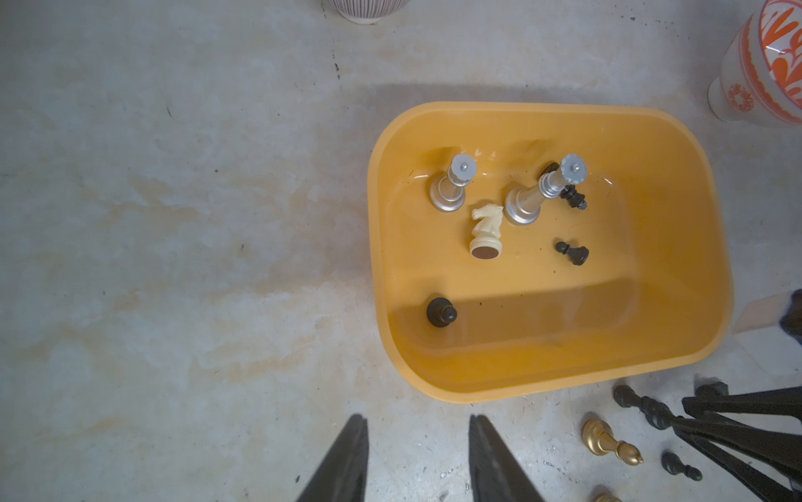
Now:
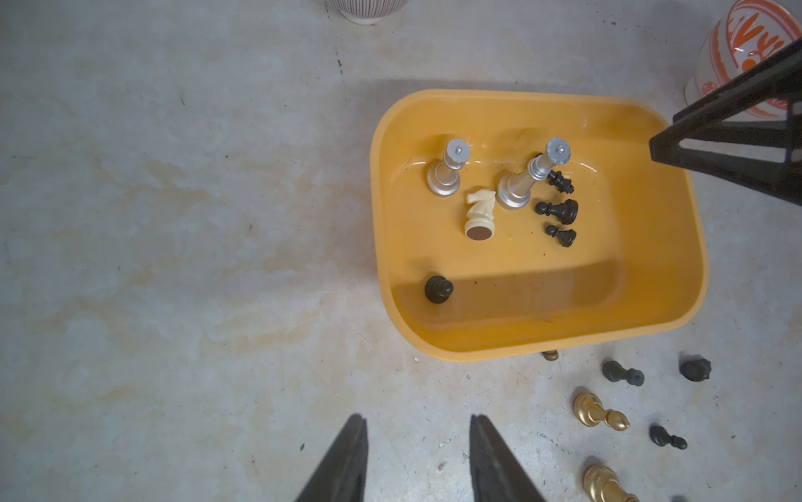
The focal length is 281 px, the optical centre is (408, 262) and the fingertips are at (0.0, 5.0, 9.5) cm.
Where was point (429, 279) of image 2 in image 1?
[431, 302]
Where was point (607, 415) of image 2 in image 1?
[618, 447]
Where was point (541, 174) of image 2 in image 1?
[552, 191]
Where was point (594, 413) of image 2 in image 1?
[605, 442]
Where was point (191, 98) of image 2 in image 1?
[177, 107]
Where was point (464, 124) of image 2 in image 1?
[470, 136]
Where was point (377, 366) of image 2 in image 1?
[376, 394]
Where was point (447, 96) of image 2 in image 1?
[452, 108]
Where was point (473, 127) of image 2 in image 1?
[480, 139]
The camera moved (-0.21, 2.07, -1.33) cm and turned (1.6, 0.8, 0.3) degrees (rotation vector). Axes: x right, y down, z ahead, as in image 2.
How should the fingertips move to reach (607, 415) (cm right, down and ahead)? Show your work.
Same point in image 1: (618, 447)
Lens distortion: small
Without the rotation = (618, 447) rotated by (-1.6, -0.8, -0.3) degrees = (617, 455)
Disparity in y = 455 - 415 = 40 px
Pixels from centre = 455 - 262 = 193 px
Depth = (focal length · move down - pixels from centre · move ahead) / disparity = (281 · 2.07 - 193 · (-1.33)) / 40 = (581.67 - (-256.69)) / 40 = 838.36 / 40 = 21.0 cm
Right of the camera ≈ 14.8 cm
Down from the camera ≈ 10.7 cm
Offset = (right, down, depth) - fingertips = (14.8, 10.7, 21.0) - (0.0, 5.0, 9.5) = (14.8, 5.7, 11.5) cm
If I closed now, would that point be between the fingertips? no
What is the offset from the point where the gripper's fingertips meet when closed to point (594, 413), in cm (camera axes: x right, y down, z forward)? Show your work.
Same point in image 1: (605, 442)
Lens distortion: small
Without the rotation = (605, 442) rotated by (-1.6, -0.8, -0.3) degrees = (604, 450)
Disparity in y = 450 - 413 = 37 px
Pixels from centre = 450 - 262 = 188 px
Depth = (focal length · move down - pixels from centre · move ahead) / disparity = (281 · 2.07 - 188 · (-1.33)) / 37 = (581.67 - (-250.04)) / 37 = 831.71 / 37 = 22.5 cm
Right of the camera ≈ 14.9 cm
Down from the camera ≈ 11.3 cm
Offset = (right, down, depth) - fingertips = (14.9, 11.3, 22.5) - (0.0, 5.0, 9.5) = (14.9, 6.3, 13.0) cm
If I closed now, would that point be between the fingertips? no
